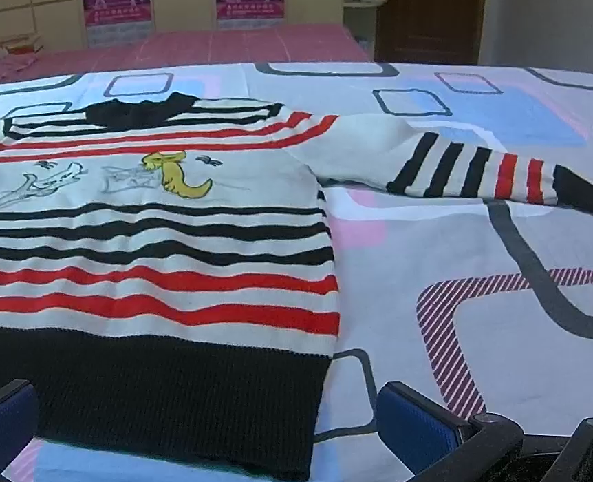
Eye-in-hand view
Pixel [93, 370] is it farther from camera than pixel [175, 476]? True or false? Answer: True.
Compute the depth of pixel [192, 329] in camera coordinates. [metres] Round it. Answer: About 0.32 m.
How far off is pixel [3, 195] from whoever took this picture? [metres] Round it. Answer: About 0.47 m.
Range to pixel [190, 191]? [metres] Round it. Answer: About 0.48 m.
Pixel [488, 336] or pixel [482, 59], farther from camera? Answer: Pixel [482, 59].
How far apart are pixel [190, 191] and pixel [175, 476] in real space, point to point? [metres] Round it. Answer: About 0.30 m.
